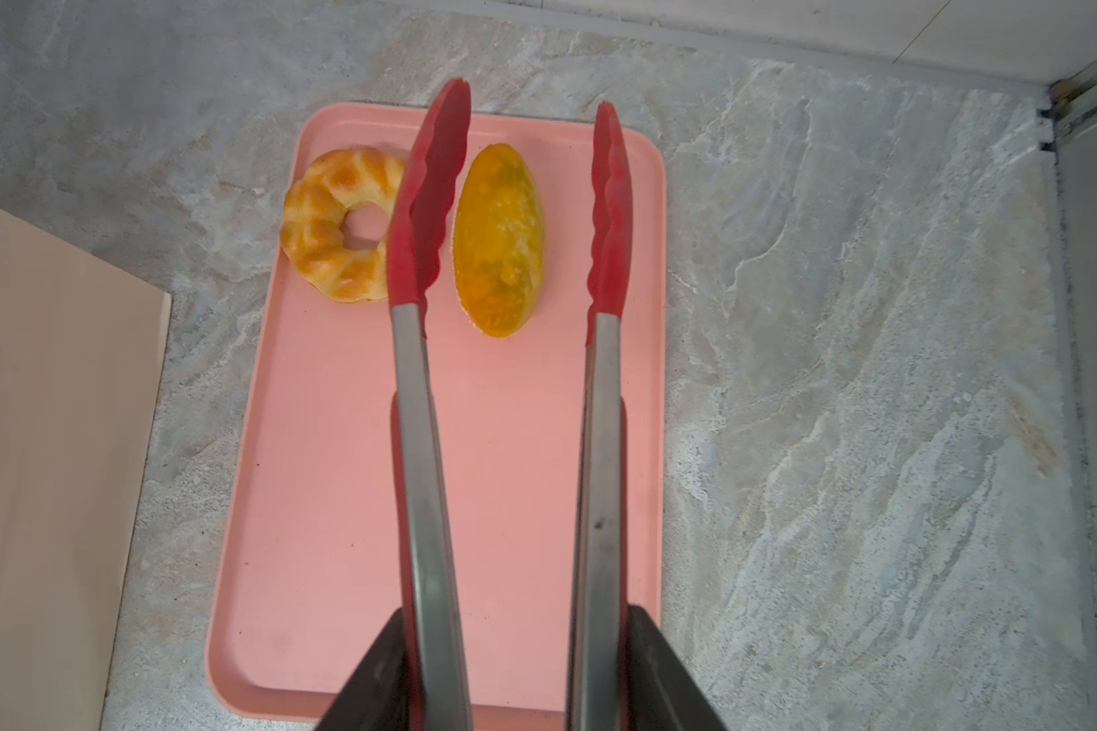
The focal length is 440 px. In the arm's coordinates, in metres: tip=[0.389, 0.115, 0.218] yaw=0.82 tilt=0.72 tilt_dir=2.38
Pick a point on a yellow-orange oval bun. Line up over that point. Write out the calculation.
Yellow-orange oval bun: pixel (499, 239)
Going straight down, the gripper lands at: (509, 545)
Gap right in the picture ≈ -0.006 m
Gap up in the picture ≈ 0.166 m
Picture right, in the arm's axes = (cos(yaw), sin(yaw)) = (cos(0.82), sin(0.82)) = (0.682, 0.731)
Picture up, in the arm's axes = (-sin(yaw), cos(yaw)) = (-0.731, 0.682)
Move = gap right · picture right + gap up · picture up = -0.006 · (0.682, 0.731) + 0.166 · (-0.731, 0.682) = (-0.125, 0.109) m
Target = tip + move = (0.389, 0.115) + (-0.125, 0.109) = (0.264, 0.224) m
Distance to move = √((-0.125)² + 0.109²) = 0.166 m
Lined up before the move (within 0.02 m)? 0.166 ≥ 0.02, so no
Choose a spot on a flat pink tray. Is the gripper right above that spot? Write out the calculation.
Flat pink tray: pixel (317, 500)
Going straight down, the gripper lands at: (509, 545)
Gap right in the picture ≈ -0.123 m
Gap up in the picture ≈ 0.028 m
Picture right, in the arm's axes = (cos(yaw), sin(yaw)) = (cos(0.82), sin(0.82)) = (0.682, 0.731)
Picture up, in the arm's axes = (-sin(yaw), cos(yaw)) = (-0.731, 0.682)
Move = gap right · picture right + gap up · picture up = -0.123 · (0.682, 0.731) + 0.028 · (-0.731, 0.682) = (-0.104, -0.071) m
Target = tip + move = (0.389, 0.115) + (-0.104, -0.071) = (0.285, 0.044) m
Distance to move = √((-0.104)² + (-0.071)²) = 0.126 m
Lined up (within 0.02 m)? 0.126 ≥ 0.02, so no
